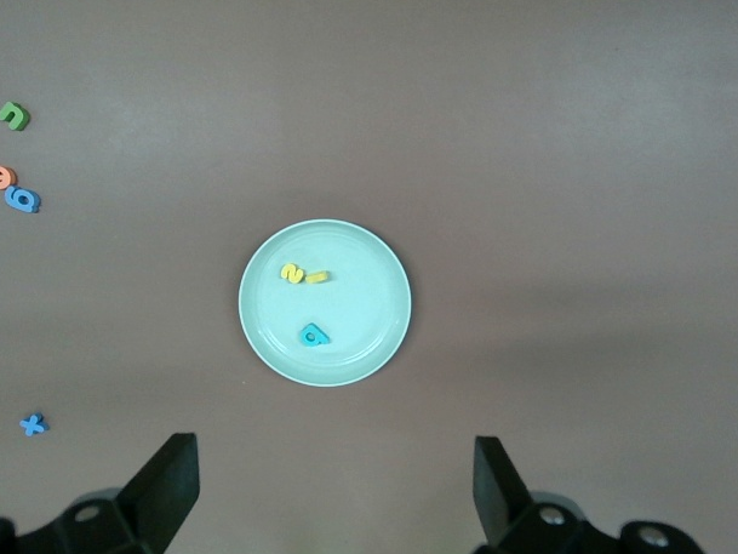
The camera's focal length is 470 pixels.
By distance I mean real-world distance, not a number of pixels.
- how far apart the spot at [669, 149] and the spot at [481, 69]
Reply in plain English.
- Looks like 23.8 cm.
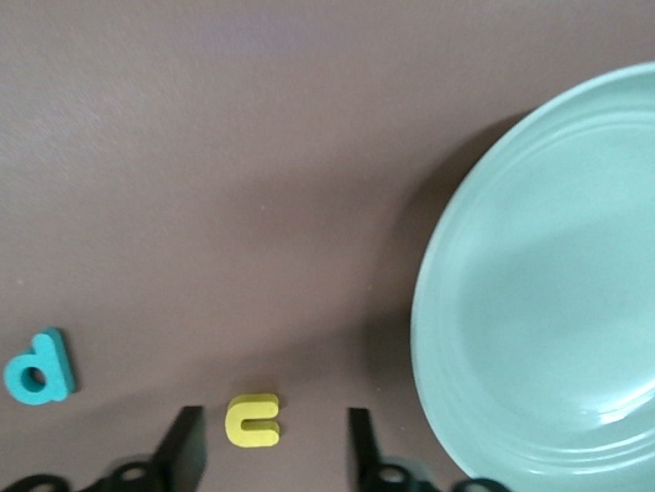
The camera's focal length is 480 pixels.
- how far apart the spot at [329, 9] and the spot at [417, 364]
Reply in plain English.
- Looks like 14.4 cm.
